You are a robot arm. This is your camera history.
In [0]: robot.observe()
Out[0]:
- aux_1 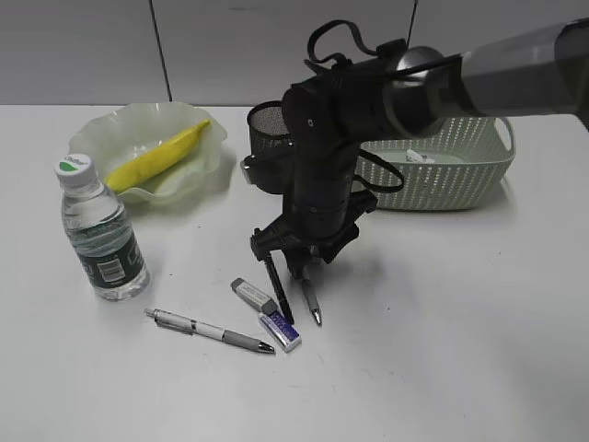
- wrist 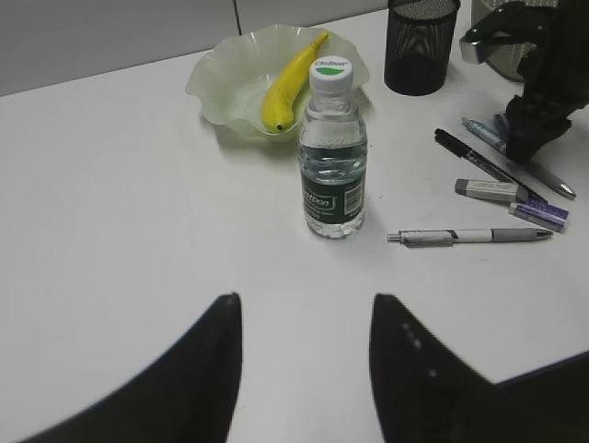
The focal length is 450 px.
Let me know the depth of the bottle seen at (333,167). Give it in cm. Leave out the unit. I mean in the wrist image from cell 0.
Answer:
36.3
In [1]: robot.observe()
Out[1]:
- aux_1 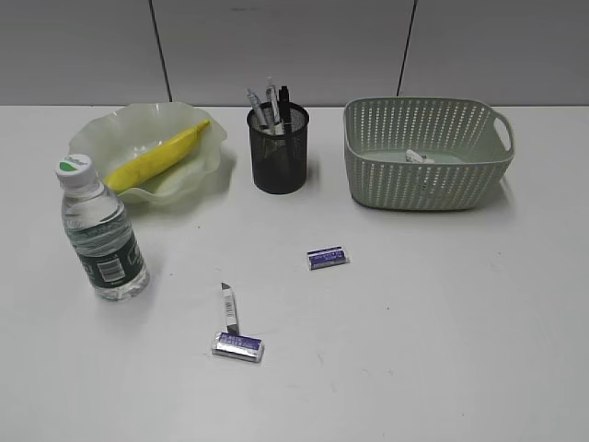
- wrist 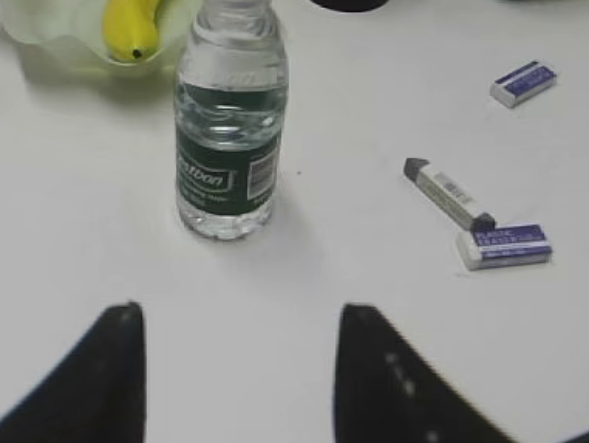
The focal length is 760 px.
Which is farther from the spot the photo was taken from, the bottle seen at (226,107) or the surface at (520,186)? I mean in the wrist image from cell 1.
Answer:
surface at (520,186)
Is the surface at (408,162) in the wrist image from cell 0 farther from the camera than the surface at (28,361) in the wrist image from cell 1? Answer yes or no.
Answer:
yes
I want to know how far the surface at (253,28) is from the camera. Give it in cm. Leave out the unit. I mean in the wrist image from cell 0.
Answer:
68.7
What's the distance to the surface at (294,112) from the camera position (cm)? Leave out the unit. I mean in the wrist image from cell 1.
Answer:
51.2
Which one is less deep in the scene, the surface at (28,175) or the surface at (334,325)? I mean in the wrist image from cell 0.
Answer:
surface at (334,325)
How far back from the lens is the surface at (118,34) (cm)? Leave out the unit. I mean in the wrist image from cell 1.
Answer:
46.3
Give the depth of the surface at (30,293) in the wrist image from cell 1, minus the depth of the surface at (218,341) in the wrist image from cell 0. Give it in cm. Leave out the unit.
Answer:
31.1
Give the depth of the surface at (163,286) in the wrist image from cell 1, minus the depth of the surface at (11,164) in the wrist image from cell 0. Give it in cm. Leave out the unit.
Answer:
-13.4
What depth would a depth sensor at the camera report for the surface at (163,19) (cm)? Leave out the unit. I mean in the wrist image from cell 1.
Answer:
55.4
